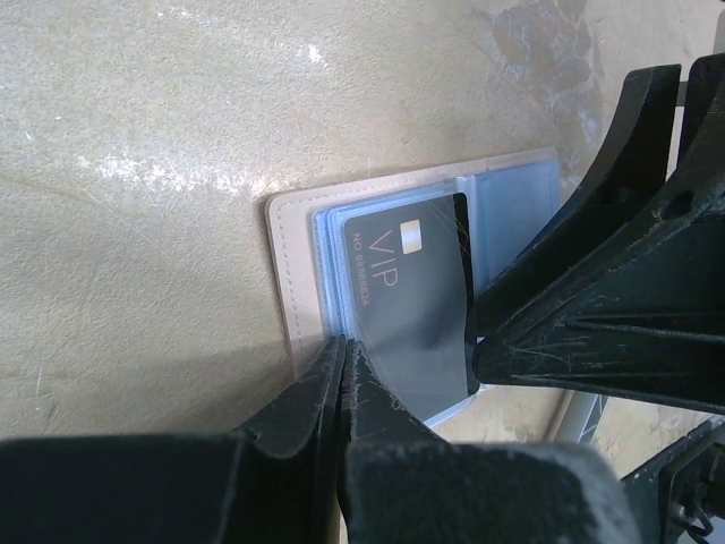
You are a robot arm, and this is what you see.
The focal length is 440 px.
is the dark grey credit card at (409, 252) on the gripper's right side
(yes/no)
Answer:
yes
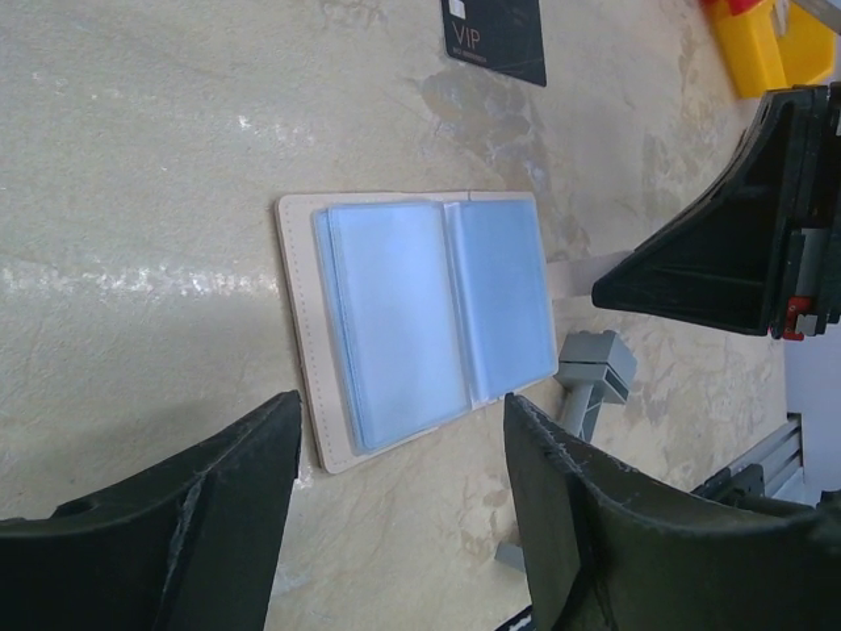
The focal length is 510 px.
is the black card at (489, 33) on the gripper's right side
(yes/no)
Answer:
yes
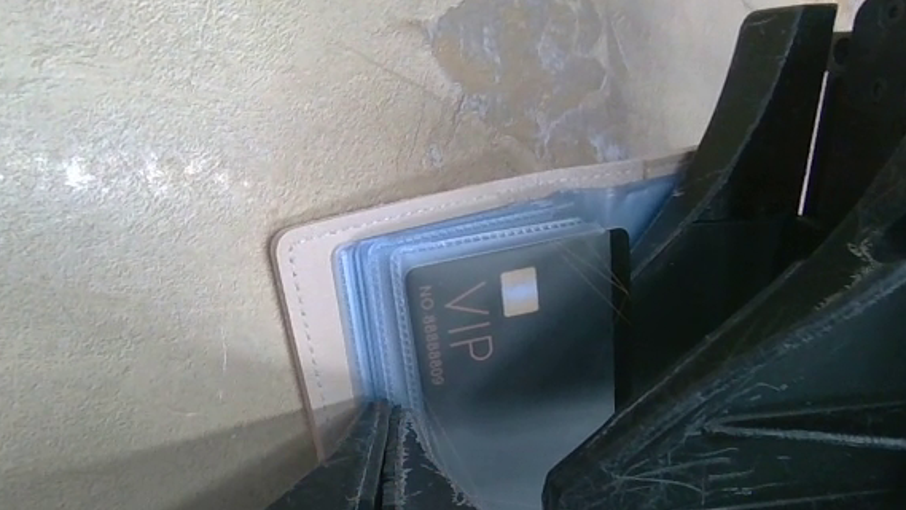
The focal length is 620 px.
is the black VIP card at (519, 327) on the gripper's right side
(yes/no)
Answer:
yes
